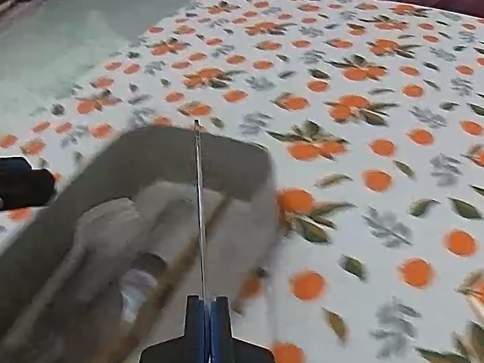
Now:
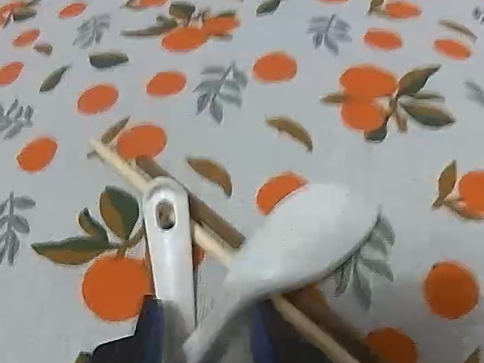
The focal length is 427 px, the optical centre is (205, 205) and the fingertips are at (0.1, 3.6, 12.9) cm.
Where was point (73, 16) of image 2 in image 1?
[423, 144]
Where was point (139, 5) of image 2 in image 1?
[479, 161]
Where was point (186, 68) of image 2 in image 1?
out of view
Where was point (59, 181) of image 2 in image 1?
[435, 303]
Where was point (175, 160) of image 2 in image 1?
out of view
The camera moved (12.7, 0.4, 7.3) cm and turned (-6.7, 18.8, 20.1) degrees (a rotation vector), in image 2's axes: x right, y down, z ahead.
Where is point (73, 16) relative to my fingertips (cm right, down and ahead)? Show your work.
In image 1: (423, 144)
Lens distortion: too large to triangulate
Depth ~ 25.9 cm
Right of the camera ~ -9.0 cm
Down from the camera ~ -12.9 cm
Offset = (right, down, depth) - fingertips = (-9.0, -12.9, 25.9) - (0.1, 3.6, 12.9) = (-9.1, -16.5, 13.0) cm
Between the fingers? no
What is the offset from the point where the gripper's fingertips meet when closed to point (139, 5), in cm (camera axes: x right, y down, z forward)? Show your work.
In image 1: (479, 161)
Lens distortion: too large to triangulate
Depth ~ 25.0 cm
Right of the camera ~ -4.3 cm
Down from the camera ~ -12.8 cm
Offset = (right, down, depth) - fingertips = (-4.3, -12.8, 25.0) - (0.1, 3.6, 12.9) = (-4.4, -16.4, 12.1) cm
Between the fingers? no
